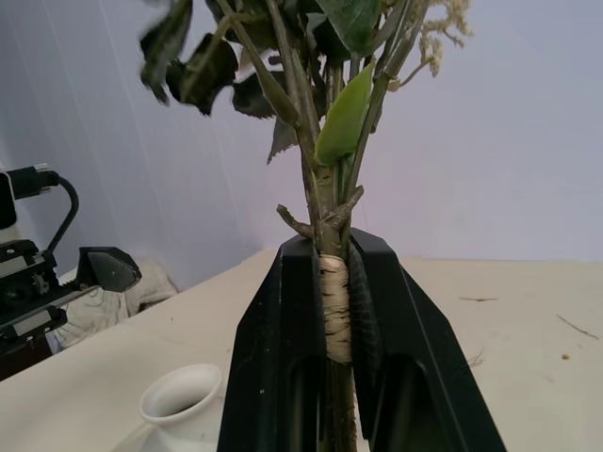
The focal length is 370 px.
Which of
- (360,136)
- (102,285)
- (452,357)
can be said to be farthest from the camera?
(102,285)

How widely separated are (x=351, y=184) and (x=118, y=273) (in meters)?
0.190

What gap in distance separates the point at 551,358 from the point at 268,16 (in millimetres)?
417

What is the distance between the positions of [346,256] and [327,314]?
1.4 cm

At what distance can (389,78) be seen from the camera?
8.5cm

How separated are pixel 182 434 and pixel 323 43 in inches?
8.95

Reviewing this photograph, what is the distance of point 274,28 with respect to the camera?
9.4 cm

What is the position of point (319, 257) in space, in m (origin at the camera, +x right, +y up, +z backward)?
(0.006, -0.007, -0.084)

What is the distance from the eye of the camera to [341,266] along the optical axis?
0.082 meters

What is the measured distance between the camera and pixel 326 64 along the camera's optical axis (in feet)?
0.297

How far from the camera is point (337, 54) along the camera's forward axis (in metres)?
0.088

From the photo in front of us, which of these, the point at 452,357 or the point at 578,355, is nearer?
the point at 452,357

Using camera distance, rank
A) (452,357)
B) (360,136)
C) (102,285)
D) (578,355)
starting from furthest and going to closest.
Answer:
(578,355)
(102,285)
(360,136)
(452,357)

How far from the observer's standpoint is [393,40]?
0.085 metres

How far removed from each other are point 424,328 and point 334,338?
21 mm

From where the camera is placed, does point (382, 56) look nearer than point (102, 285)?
Yes

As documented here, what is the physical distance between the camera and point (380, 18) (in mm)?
84

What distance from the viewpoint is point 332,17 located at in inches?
3.25

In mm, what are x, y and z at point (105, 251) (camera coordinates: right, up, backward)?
(-114, -16, -223)

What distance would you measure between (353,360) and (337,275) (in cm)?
1.8

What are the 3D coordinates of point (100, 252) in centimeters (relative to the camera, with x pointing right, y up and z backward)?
(-11.8, -1.7, -22.4)

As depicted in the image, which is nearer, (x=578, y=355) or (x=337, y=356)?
(x=337, y=356)

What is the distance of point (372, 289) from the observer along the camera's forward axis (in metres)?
0.068
